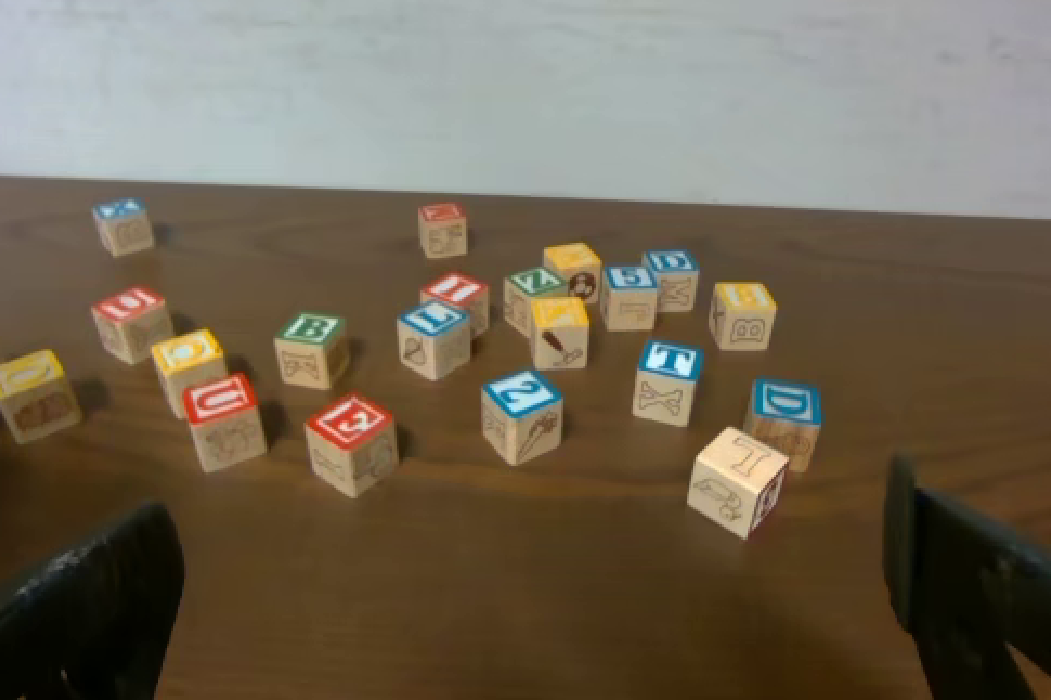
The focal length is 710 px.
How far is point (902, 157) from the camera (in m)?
0.59
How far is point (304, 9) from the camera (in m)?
0.55
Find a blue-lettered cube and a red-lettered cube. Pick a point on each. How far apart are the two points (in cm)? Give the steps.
Blue-lettered cube: at (523, 404), depth ≈ 33.1 cm
Red-lettered cube: at (349, 430), depth ≈ 31.4 cm
Gap in the image plane ≈ 7.8 cm
Depth gap = 33.1 - 31.4 = 1.7 cm
Total distance = √(gap in the image plane² + depth gap²) = √(7.8² + 1.7²) = 8.0 cm
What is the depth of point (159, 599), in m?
0.09
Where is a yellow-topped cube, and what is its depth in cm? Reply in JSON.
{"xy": [191, 365], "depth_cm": 35.2}
